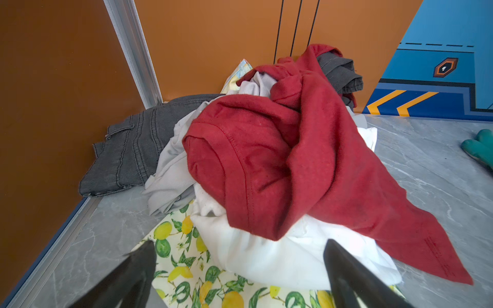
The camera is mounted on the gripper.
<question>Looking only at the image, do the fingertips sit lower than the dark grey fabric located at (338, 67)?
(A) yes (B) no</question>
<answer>A</answer>
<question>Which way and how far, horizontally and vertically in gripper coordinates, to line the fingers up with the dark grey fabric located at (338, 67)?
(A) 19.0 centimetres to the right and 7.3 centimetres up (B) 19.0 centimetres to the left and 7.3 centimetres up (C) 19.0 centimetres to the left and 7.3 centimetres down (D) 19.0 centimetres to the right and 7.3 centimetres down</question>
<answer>A</answer>
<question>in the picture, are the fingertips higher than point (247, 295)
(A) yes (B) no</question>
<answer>A</answer>
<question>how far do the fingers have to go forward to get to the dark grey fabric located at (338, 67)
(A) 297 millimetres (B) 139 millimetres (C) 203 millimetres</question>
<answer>A</answer>
